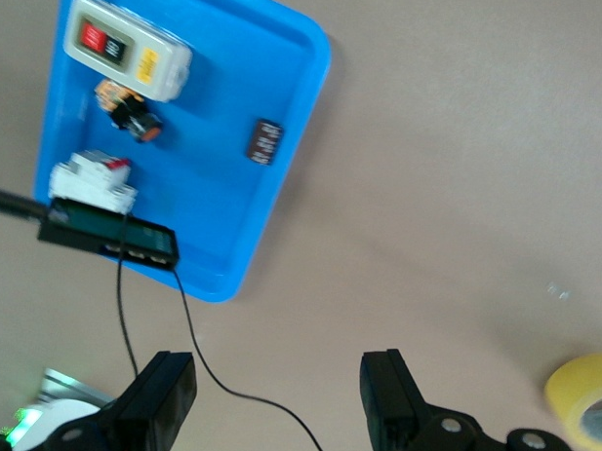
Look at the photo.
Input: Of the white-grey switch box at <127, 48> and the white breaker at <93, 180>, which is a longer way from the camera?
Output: white breaker
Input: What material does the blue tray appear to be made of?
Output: Smooth plastic
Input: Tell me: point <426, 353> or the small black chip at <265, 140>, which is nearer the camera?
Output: small black chip at <265, 140>
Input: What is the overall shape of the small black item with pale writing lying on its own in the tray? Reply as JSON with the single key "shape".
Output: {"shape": "rectangular"}
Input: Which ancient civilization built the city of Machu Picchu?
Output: The Inca civilization built Machu Picchu.
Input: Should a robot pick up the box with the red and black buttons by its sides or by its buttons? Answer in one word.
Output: Sides
